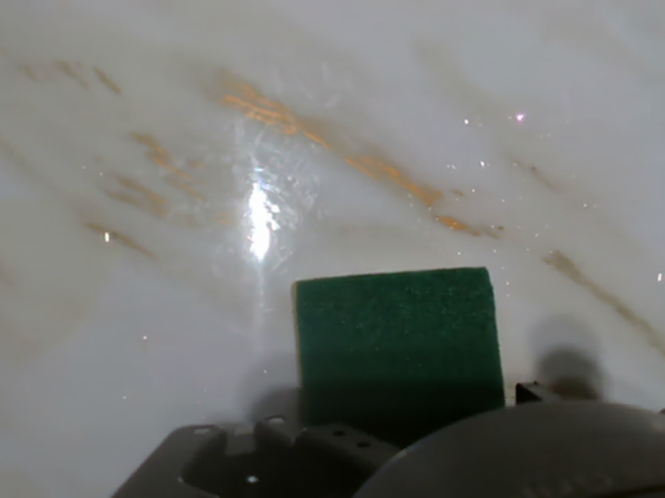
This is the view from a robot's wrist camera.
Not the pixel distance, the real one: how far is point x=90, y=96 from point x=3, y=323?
~0.096 m.
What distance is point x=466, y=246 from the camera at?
~0.257 m.
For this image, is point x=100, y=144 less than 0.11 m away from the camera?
No.
